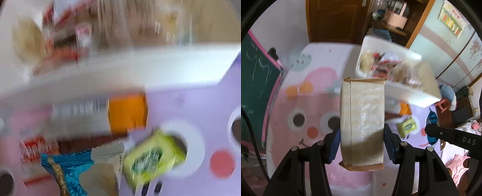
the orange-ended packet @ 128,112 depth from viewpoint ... 8.9 in
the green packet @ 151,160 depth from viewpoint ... 8.2 in
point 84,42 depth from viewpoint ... 10.4 in
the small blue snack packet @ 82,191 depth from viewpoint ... 3.5 in
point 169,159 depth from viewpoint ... 8.2 in
